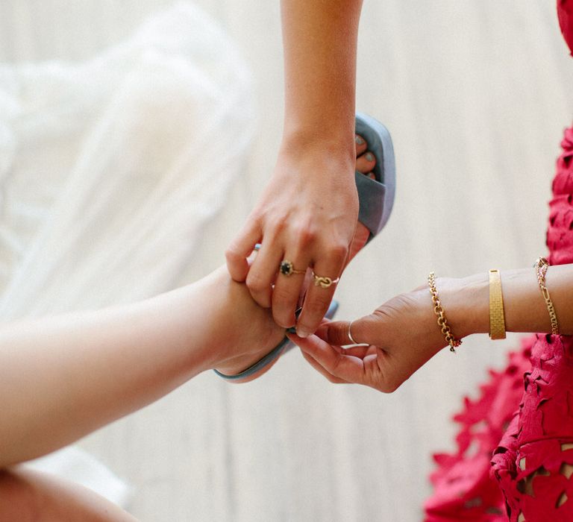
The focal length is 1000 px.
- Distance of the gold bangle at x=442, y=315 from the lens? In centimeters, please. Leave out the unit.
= 72.3
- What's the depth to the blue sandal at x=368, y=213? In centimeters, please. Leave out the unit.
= 85.4
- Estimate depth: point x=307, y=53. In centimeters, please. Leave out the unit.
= 72.8
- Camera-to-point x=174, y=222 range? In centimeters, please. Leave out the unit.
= 104.3
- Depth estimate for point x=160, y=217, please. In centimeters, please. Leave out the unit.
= 103.7
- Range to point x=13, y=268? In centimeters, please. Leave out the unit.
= 101.7
